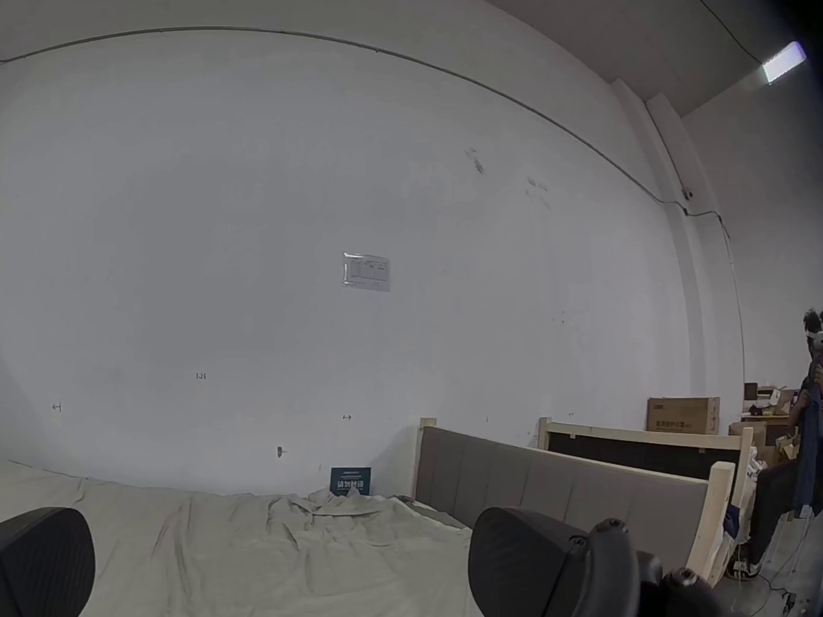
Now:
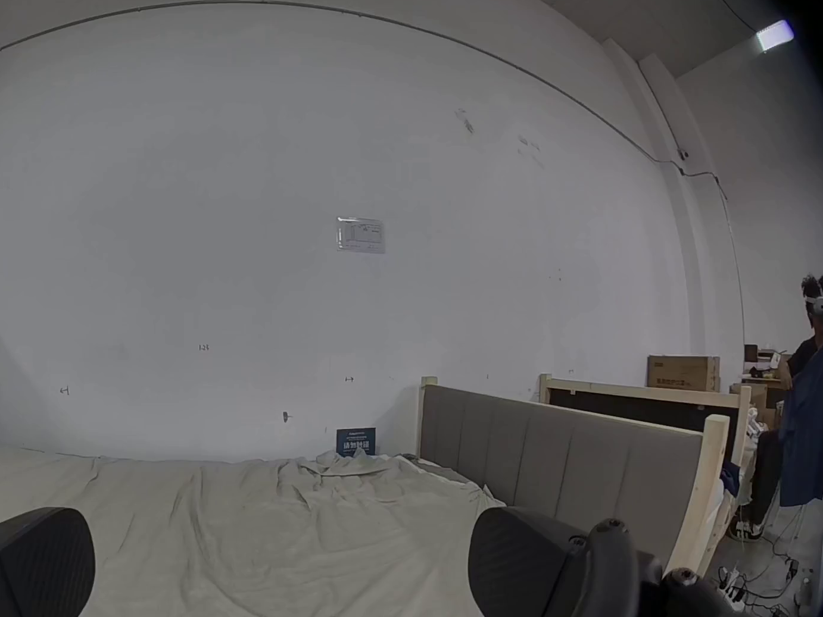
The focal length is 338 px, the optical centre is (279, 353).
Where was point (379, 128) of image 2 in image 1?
[389, 165]
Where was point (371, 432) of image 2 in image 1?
[366, 472]
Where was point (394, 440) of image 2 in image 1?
[389, 482]
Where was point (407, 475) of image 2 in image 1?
[401, 518]
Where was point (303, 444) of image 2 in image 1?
[295, 481]
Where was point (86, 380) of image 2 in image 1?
[79, 399]
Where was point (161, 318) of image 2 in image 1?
[159, 342]
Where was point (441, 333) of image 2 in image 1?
[442, 374]
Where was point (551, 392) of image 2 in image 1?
[551, 436]
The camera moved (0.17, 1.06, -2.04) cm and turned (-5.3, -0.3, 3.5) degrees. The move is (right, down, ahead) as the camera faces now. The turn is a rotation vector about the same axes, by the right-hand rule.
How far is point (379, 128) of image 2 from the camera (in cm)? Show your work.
Match in image 1: (389, 165)
Lens distortion: too large to triangulate
Estimated depth ≈ 143.6 cm
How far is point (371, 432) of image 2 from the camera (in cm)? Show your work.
Match in image 1: (366, 472)
Lens distortion: too large to triangulate
Estimated depth ≈ 141.8 cm
